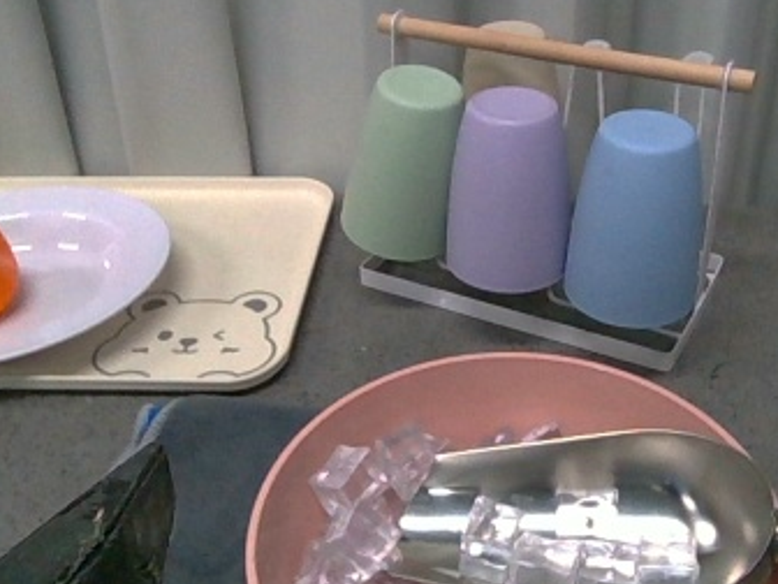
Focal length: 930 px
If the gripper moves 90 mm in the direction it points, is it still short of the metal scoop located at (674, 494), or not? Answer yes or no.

Yes

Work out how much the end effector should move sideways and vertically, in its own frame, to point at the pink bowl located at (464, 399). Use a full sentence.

To center the pink bowl located at (464, 399) on the tool axis, the gripper moves 0.6 cm left and 20.0 cm down.

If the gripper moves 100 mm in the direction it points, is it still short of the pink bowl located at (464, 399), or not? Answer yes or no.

Yes

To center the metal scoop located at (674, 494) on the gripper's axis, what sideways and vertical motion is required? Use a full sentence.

To center the metal scoop located at (674, 494) on the tool axis, the gripper moves 7.4 cm right and 18.2 cm down.

